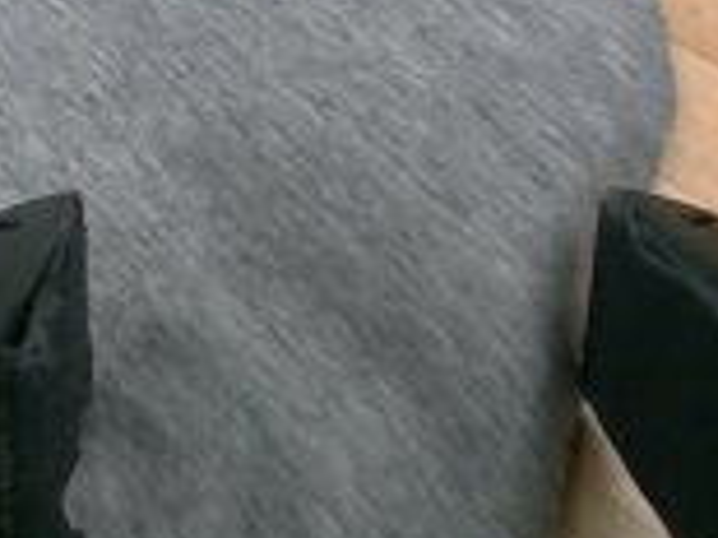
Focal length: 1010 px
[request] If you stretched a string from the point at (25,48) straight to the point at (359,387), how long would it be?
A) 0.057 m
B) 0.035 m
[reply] A) 0.057 m
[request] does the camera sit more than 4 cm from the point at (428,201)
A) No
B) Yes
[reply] B) Yes
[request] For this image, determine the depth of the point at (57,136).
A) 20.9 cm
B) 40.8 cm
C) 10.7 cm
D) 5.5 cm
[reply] C) 10.7 cm
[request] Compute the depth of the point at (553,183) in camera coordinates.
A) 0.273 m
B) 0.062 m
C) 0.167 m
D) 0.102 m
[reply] D) 0.102 m
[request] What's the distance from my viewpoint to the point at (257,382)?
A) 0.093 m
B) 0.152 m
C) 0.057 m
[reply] A) 0.093 m
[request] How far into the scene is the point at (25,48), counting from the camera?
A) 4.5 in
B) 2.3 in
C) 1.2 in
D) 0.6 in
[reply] A) 4.5 in
